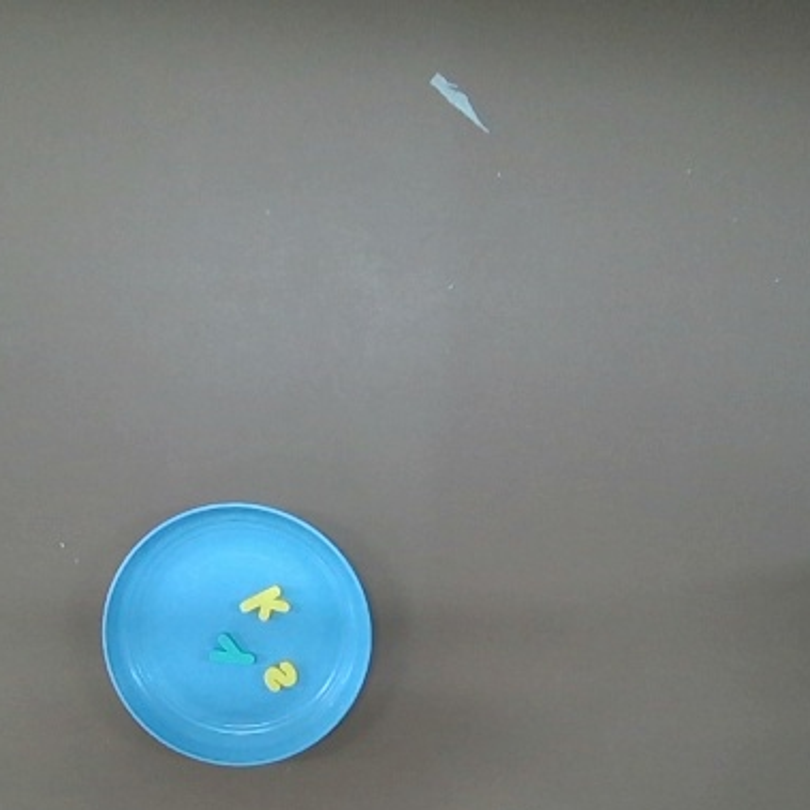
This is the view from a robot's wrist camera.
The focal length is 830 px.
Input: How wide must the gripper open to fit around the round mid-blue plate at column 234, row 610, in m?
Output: 0.198
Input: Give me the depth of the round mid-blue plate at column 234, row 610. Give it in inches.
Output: 24.5
